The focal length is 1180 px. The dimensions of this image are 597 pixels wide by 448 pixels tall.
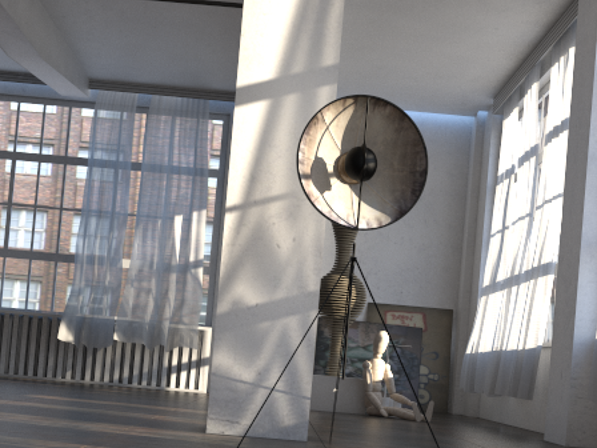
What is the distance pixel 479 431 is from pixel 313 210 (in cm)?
415

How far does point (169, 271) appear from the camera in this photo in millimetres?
15257

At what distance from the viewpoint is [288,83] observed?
23.0ft

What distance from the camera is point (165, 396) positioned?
41.1 feet

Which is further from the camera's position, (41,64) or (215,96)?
(215,96)

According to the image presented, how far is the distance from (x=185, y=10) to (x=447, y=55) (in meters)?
2.91

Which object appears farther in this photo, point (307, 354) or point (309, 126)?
point (307, 354)

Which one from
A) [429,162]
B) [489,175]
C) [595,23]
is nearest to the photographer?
[595,23]

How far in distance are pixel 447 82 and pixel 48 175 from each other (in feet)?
17.8

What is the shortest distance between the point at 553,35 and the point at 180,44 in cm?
431

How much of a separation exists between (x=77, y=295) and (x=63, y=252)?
812 millimetres

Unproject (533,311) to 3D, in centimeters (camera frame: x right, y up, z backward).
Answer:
(217, -81, -1086)

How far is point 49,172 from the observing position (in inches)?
625

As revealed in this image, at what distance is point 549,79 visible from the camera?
12963 millimetres

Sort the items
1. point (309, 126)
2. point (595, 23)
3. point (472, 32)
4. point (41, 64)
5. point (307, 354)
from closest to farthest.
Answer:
1. point (309, 126)
2. point (307, 354)
3. point (595, 23)
4. point (472, 32)
5. point (41, 64)

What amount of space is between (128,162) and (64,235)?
1300 mm

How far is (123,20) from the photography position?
12.9m

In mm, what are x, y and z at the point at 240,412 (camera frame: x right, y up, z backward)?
(-335, -1090, -6760)

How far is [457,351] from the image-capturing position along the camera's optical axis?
15.4 m

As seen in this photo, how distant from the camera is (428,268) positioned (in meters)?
15.8

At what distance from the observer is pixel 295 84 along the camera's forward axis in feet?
23.0

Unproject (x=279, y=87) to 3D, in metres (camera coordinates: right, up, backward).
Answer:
(-0.11, 0.79, -6.99)

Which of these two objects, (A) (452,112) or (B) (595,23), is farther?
(A) (452,112)
